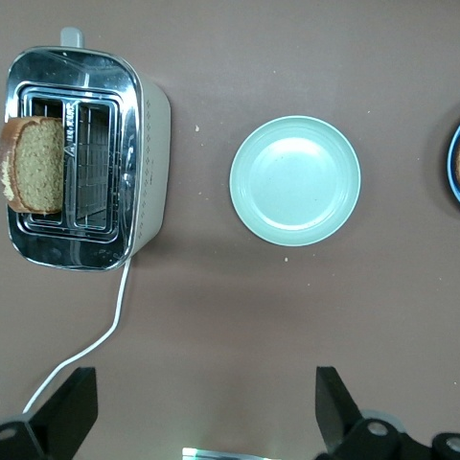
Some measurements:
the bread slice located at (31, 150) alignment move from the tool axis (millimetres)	left by 200, then up by 129
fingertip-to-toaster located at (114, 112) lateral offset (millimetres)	left by 117
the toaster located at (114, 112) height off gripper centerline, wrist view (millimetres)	up by 172
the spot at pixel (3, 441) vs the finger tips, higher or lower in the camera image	lower
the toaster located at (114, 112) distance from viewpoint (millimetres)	401
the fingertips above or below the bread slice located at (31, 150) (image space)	below
